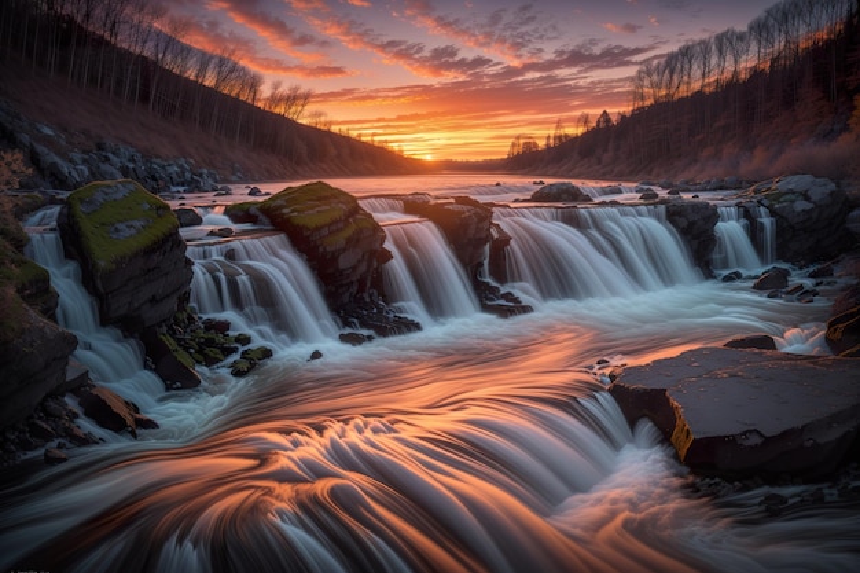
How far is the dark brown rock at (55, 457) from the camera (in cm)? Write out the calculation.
Endpoints: (43, 457), (68, 457)
True span ≈ 30.0 cm
Span in the image = 68 − 43 = 25 px
Focal length ≈ 520 px
Depth = focal length × true span / span in the image = 520 × 30.0 / 25 = 624.0 cm
